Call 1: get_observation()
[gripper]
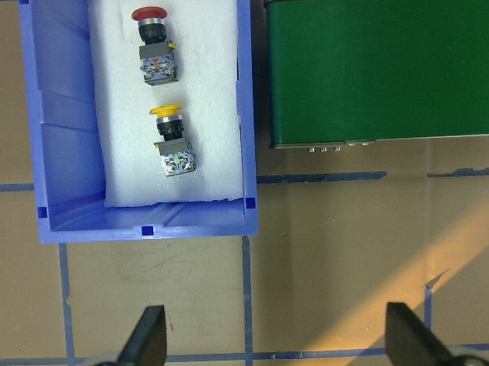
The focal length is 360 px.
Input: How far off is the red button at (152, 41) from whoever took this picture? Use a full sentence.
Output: The depth of the red button at (152, 41) is 0.401 metres.
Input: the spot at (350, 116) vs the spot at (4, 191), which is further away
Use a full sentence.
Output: Given the spot at (350, 116) and the spot at (4, 191), the farther one from the lens is the spot at (4, 191).
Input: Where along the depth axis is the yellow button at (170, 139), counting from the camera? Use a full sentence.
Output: The yellow button at (170, 139) lies at roughly 0.411 metres from the camera.
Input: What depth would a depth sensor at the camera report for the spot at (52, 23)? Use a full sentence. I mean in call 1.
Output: The distance between the lens and the spot at (52, 23) is 0.355 metres.
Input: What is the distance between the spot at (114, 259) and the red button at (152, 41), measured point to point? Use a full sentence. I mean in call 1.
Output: The red button at (152, 41) lies at a distance from the spot at (114, 259) of about 0.275 metres.
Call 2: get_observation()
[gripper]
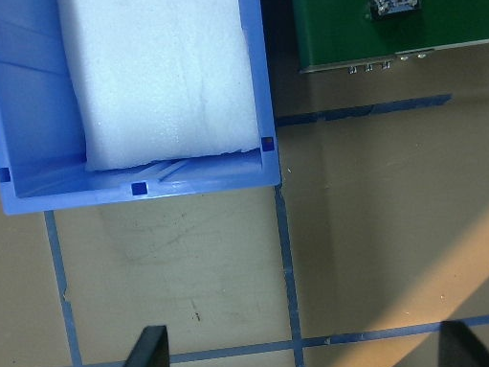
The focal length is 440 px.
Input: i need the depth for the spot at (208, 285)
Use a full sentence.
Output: By my estimate, the spot at (208, 285) is 0.466 metres from the camera.
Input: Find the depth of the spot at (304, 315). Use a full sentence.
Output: The z-distance from the camera to the spot at (304, 315) is 0.467 metres.
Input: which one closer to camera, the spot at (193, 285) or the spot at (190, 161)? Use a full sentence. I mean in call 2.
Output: Comparing how far the spot at (193, 285) and the spot at (190, 161) are from the camera, the nearer is the spot at (190, 161).
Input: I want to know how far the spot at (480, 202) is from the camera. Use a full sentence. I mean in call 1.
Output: The spot at (480, 202) appears at a camera distance of 0.468 metres.
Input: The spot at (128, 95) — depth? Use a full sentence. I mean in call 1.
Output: Seen from the camera, the spot at (128, 95) lies at a depth of 0.425 metres.
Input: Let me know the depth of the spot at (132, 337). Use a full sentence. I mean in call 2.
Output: In camera coordinates, the spot at (132, 337) has a depth of 0.478 metres.
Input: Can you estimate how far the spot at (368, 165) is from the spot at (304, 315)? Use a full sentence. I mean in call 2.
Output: Measured point to point, the spot at (304, 315) and the spot at (368, 165) are 0.171 metres apart.
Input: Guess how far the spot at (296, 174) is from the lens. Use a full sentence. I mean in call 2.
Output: Seen from the camera, the spot at (296, 174) lies at a depth of 0.445 metres.
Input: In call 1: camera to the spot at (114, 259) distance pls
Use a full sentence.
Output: Measured from the camera, the spot at (114, 259) is 0.470 metres away.
